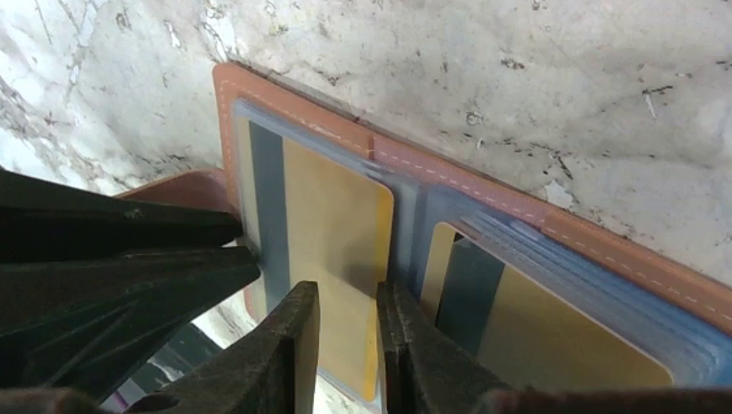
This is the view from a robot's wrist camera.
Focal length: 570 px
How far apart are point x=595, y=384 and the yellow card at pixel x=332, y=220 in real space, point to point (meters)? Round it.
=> About 0.08 m.
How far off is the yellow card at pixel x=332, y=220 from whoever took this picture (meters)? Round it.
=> That's 0.15 m.
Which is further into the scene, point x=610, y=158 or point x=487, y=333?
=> My answer is point x=487, y=333.
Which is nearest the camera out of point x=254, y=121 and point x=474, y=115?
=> Should be point x=474, y=115.
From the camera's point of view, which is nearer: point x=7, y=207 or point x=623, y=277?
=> Point x=623, y=277 is the nearer one.
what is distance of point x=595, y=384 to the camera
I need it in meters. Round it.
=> Around 0.11 m.
